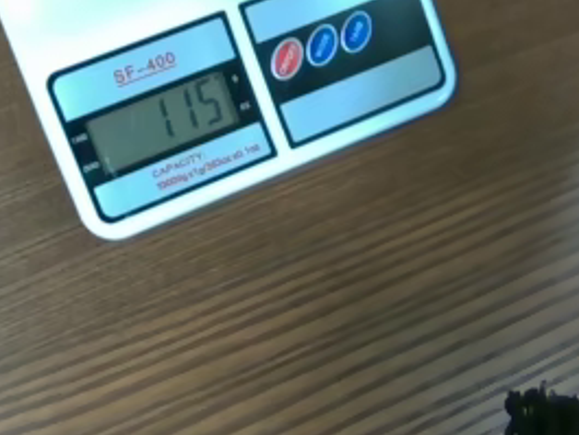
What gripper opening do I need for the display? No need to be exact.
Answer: My estimate is 0.02 m.
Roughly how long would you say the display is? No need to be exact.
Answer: It comes to about 0.05 m.
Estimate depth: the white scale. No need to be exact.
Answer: Its depth is about 0.25 m.
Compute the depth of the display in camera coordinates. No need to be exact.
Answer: 0.25 m.
